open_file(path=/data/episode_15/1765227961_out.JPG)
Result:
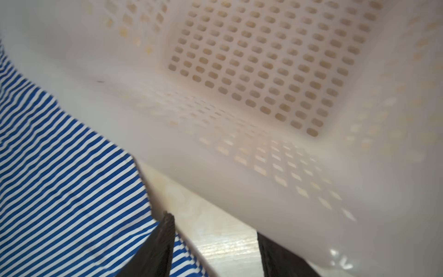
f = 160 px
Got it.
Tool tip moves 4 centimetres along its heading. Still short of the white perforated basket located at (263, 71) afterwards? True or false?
true
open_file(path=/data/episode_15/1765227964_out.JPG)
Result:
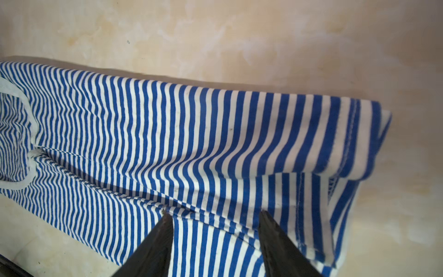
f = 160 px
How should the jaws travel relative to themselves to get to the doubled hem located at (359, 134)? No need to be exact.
8 centimetres to the right / 5 centimetres up / 1 centimetre forward
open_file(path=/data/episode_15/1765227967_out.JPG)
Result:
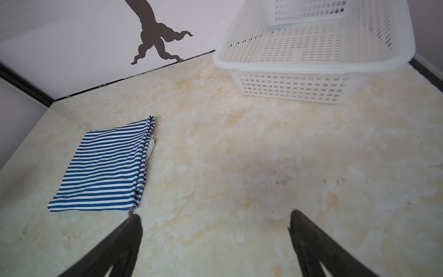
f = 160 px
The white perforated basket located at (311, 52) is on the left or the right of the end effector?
right
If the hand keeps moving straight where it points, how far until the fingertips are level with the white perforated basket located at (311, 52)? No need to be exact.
34 centimetres
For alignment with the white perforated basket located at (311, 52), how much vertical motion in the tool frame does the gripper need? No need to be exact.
8 centimetres up
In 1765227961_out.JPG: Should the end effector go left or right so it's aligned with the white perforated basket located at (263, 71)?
right
